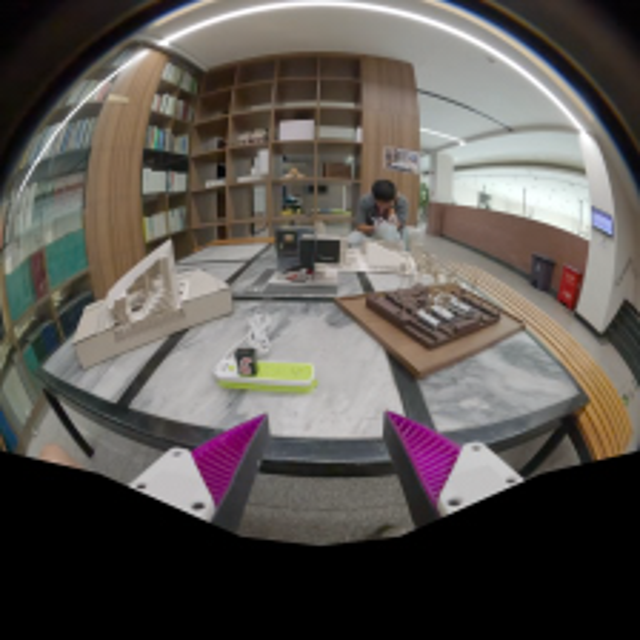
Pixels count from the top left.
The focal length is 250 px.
| the person at (381, 210) distance to camera | 2.012 metres |
| depth to pixel (261, 270) | 1.214 metres |
| can see the white architectural model | True |
